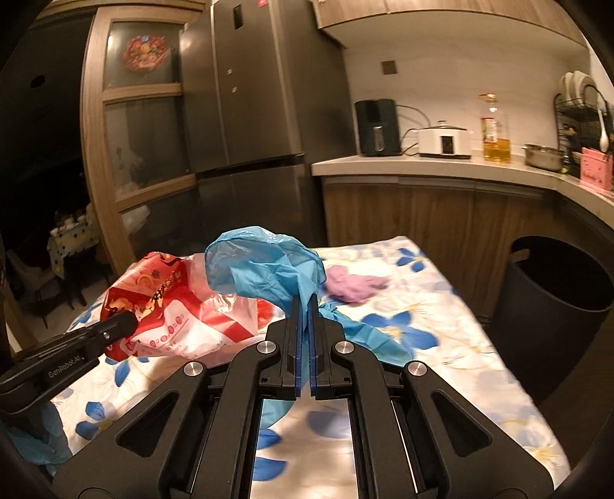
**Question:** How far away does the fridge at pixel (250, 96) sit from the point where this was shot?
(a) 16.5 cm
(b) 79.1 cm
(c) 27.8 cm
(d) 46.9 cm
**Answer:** b

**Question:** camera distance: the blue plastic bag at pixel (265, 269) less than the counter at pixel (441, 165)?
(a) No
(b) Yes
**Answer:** b

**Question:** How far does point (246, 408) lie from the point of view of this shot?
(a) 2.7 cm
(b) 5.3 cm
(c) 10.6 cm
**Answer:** b

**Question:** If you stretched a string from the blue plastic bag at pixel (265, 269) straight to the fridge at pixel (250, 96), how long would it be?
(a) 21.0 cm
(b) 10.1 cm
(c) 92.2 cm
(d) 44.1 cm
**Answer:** c

